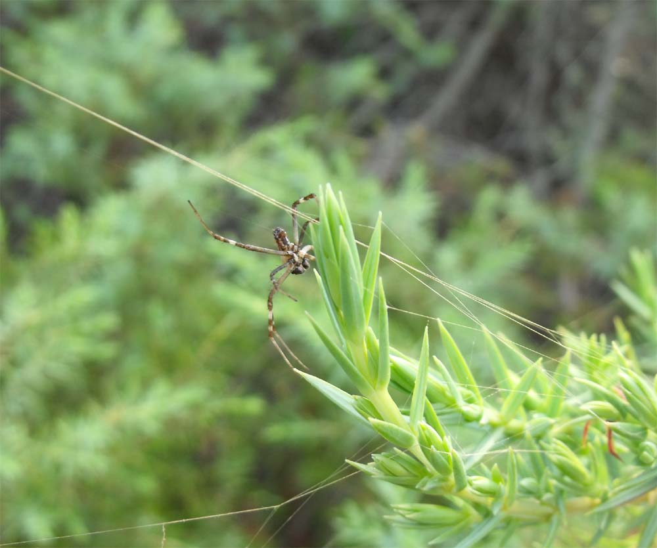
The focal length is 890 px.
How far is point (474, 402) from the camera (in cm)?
11.6
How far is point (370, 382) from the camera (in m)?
0.105
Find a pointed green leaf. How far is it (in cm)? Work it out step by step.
Location: (350, 294)
Edges: (341, 227), (357, 342)
Size in the image = √((357 - 341)² + (342 - 227)²) = 116 px
Physical size ≈ 1.3 cm
Depth = focal length · physical size / size in the image = 890 · 1.3 / 116 = 10.0 cm
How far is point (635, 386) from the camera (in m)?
0.109
